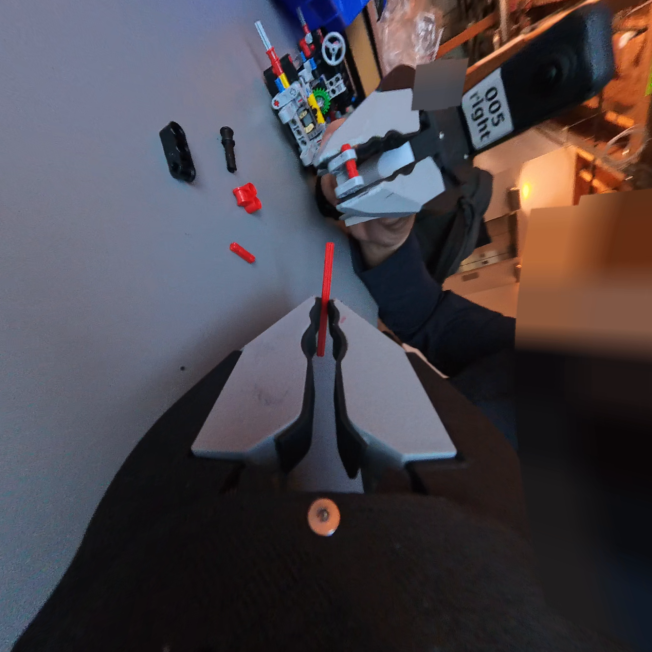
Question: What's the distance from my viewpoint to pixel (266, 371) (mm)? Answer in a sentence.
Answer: Seen from the camera, pixel (266, 371) lies at a depth of 87 millimetres.

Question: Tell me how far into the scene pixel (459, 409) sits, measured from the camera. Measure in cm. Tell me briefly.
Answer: The z-distance from the camera to pixel (459, 409) is 7.5 centimetres.

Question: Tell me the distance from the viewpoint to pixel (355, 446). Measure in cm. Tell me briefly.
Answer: The z-distance from the camera to pixel (355, 446) is 7.1 centimetres.

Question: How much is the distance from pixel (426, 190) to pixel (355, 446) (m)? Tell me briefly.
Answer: The estimated distance from pixel (355, 446) to pixel (426, 190) is 0.166 metres.

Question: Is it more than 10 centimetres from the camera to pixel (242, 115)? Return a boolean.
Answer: True

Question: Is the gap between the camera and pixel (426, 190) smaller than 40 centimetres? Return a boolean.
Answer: True

